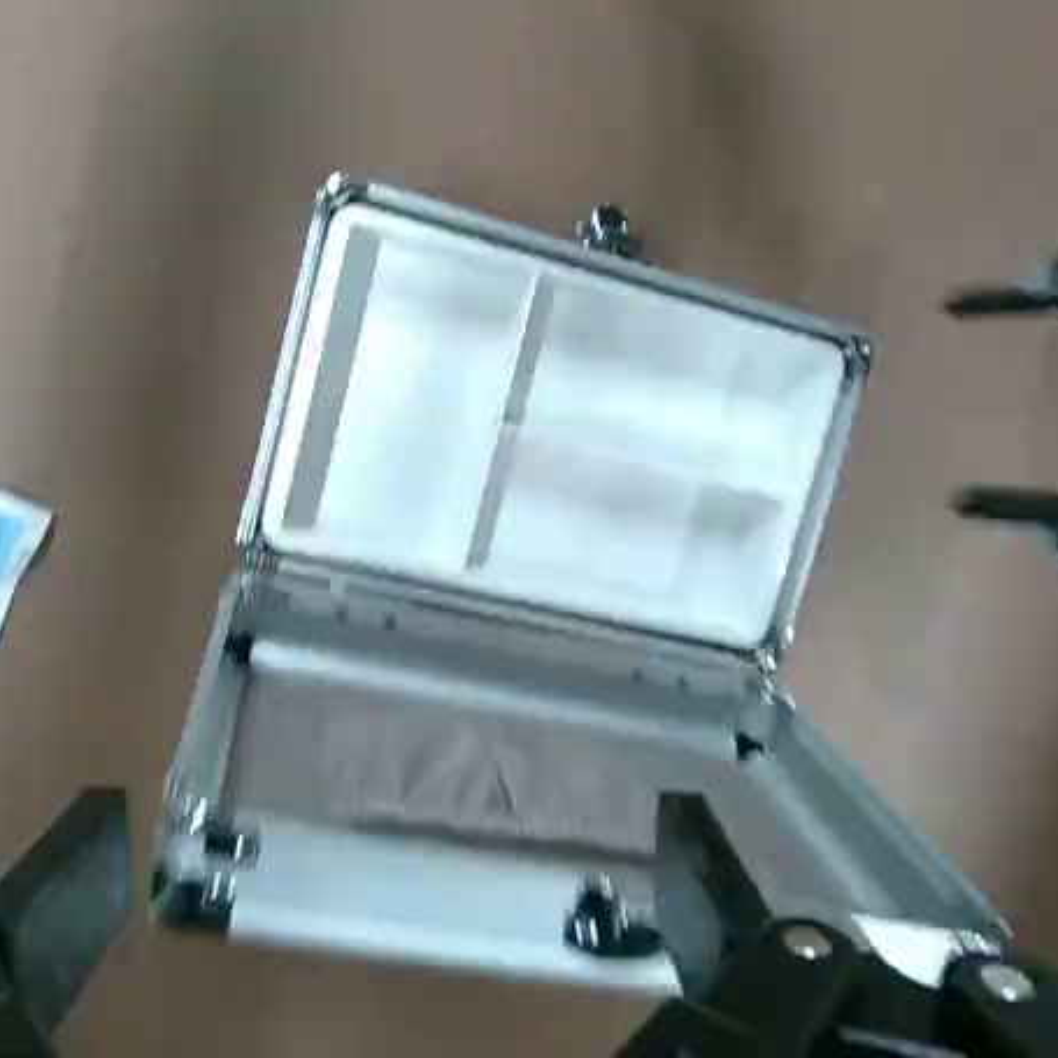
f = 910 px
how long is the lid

24.9 cm.

